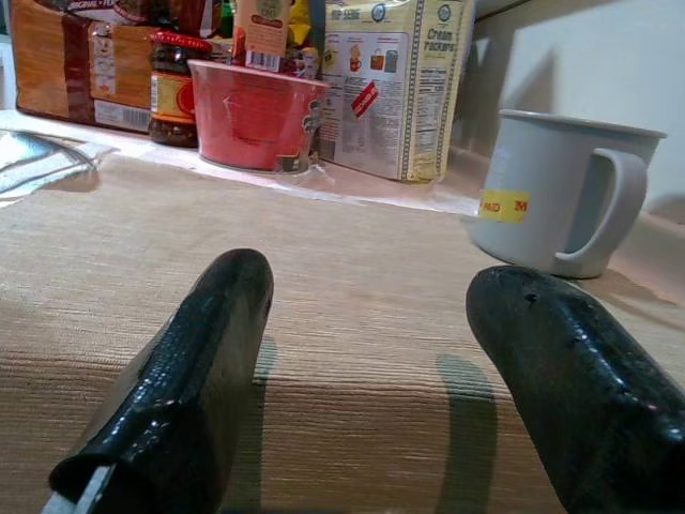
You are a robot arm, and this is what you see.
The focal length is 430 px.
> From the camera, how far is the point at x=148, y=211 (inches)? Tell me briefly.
About 9.1 inches.
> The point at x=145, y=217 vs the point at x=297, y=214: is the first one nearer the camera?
Yes
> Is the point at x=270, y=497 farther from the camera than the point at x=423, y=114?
No
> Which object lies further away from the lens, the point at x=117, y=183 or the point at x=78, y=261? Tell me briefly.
the point at x=117, y=183
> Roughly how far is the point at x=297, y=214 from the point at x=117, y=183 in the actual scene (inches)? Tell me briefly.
It comes to 4.6 inches.
